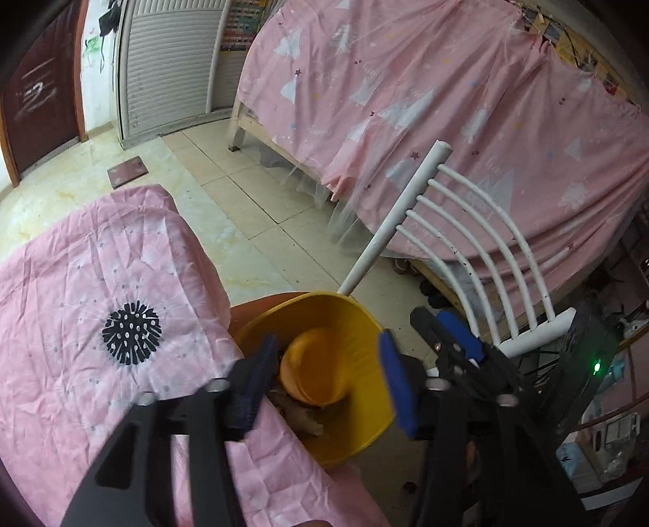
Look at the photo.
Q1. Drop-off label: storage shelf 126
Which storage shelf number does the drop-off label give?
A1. The label gives storage shelf 126.

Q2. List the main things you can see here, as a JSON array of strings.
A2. ["pink patterned fabric", "yellow tub", "orange round container", "white slatted rack", "black and blue grippers", "dark reddish door", "small floor mat", "tiled floor"]

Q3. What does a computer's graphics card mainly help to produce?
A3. Images on the screen

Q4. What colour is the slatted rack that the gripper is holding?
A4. White

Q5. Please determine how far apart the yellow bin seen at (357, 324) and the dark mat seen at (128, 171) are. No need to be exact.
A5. Around 1688mm.

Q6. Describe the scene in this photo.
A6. A room with a tiled floor is seen from above, with black gripper arms reaching in from the bottom edge. Pink patterned fabric covers large surfaces on the left and at the upper right, and between them are a bucket-like container and a white slatted rack. A dark reddish door stands in the upper left corner.

